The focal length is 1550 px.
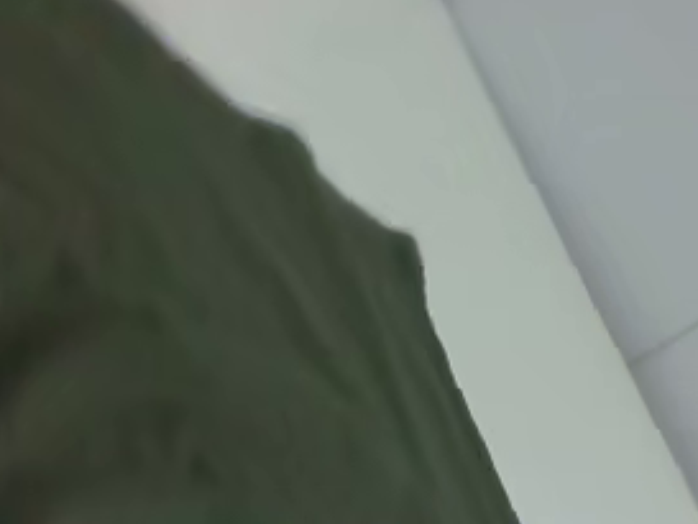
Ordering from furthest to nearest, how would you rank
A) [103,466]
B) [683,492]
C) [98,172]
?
[683,492], [98,172], [103,466]

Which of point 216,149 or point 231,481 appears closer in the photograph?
point 231,481

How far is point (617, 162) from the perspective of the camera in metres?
1.15

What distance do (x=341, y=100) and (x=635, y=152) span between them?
38.0 cm

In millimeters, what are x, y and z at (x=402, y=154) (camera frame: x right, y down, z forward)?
(30, -60, 871)

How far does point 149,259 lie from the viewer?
0.50m

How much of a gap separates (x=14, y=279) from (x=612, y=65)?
2.709ft

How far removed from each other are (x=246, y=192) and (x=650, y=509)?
1.224 feet

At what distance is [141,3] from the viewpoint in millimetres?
647

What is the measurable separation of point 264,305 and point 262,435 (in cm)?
8.4

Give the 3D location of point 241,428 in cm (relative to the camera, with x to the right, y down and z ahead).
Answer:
(-3.3, 5.1, 47.5)

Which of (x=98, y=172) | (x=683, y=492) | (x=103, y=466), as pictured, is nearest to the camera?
(x=103, y=466)

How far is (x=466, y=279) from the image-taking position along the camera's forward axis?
0.83m

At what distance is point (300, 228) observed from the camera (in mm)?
638

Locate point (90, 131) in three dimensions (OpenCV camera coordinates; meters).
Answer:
(-0.085, -0.043, 0.523)

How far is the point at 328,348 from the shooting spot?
0.58m

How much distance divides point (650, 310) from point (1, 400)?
77.9cm

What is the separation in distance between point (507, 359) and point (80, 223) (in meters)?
0.38

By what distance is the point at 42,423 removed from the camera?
0.38 meters

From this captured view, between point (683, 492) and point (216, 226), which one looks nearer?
point (216, 226)

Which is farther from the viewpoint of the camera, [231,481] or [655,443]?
[655,443]

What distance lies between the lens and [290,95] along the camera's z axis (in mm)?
752

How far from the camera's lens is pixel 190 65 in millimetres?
639
